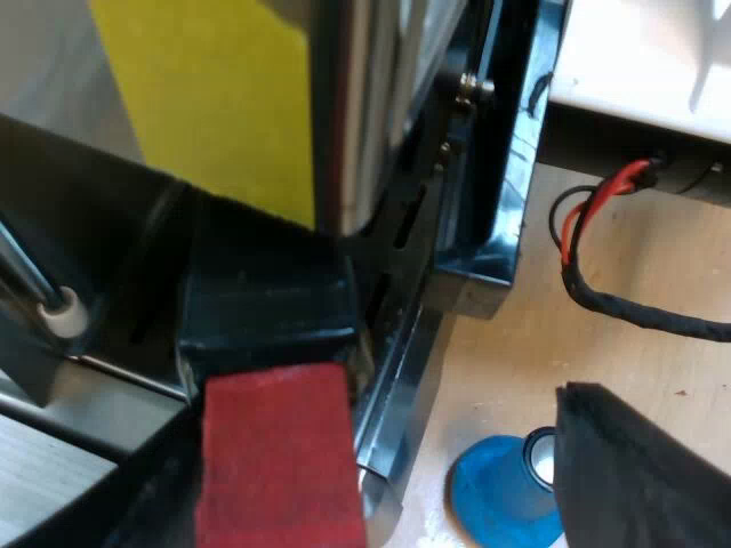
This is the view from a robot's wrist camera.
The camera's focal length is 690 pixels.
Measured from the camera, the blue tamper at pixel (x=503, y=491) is 10.6 inches away.
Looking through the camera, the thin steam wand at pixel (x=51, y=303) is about 8.9 inches away.
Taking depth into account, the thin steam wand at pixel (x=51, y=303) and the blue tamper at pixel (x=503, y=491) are 6.9 inches apart.
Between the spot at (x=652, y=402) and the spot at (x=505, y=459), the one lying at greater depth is the spot at (x=652, y=402).
